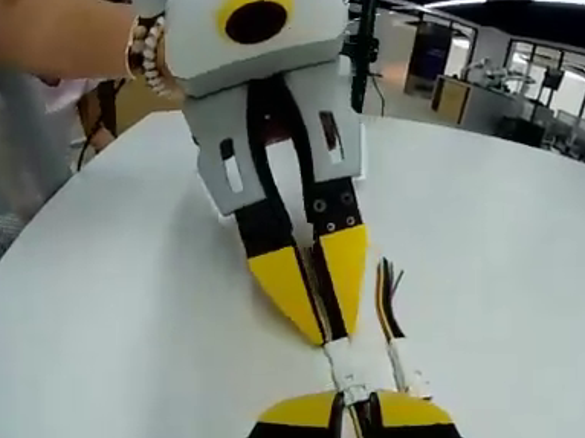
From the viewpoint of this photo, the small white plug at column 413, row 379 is 120 millimeters away.
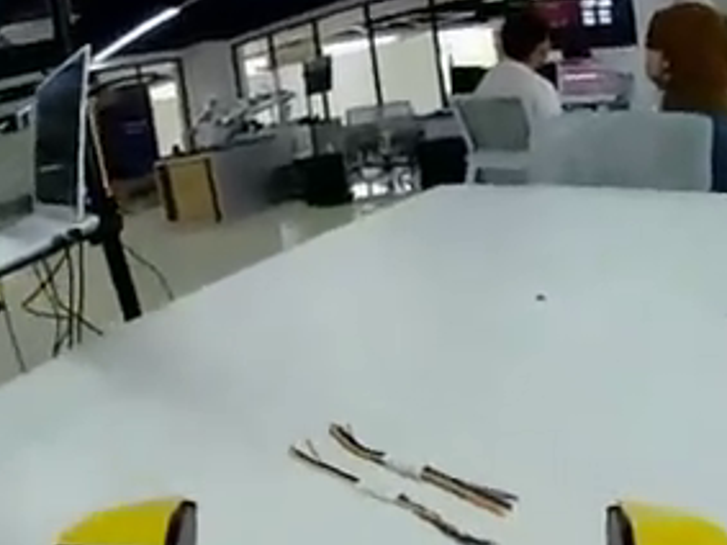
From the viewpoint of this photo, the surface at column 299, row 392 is 477 millimeters away.
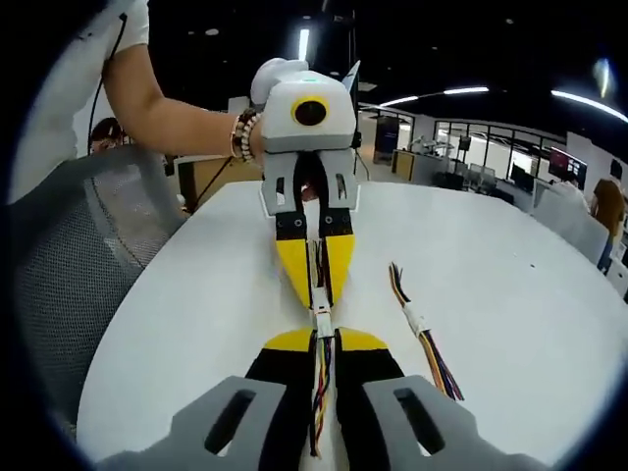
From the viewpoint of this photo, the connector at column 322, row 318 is 130 millimeters away.
